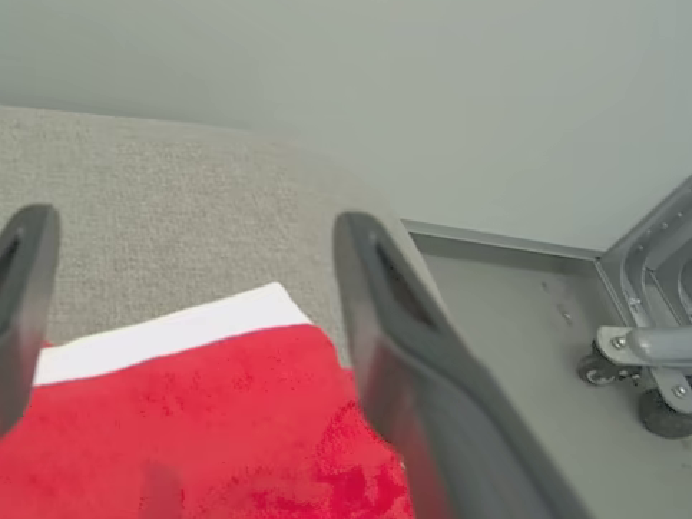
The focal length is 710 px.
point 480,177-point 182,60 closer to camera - point 182,60
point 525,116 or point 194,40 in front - point 194,40
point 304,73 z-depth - 66.7 centimetres
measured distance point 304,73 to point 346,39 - 5.1 centimetres
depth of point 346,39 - 64.9 centimetres
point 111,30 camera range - 57.7 centimetres
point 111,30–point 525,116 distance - 44.8 centimetres
